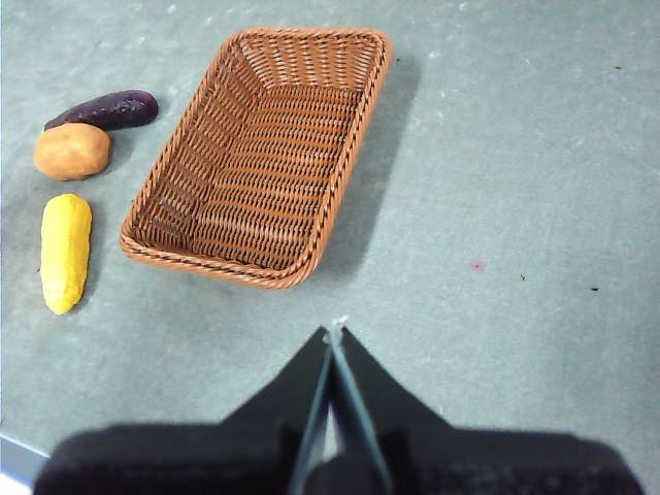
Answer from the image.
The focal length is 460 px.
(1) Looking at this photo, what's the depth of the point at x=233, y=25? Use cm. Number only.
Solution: 62.4
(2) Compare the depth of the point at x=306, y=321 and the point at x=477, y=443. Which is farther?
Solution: point at x=306, y=321
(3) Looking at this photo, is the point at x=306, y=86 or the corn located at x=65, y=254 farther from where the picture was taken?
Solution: point at x=306, y=86
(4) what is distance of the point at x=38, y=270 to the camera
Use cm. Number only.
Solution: 49.6
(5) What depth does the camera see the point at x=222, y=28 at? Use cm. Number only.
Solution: 62.7
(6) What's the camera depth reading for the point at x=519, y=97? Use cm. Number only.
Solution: 46.6
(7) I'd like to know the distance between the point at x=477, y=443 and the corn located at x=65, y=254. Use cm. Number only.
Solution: 49.0
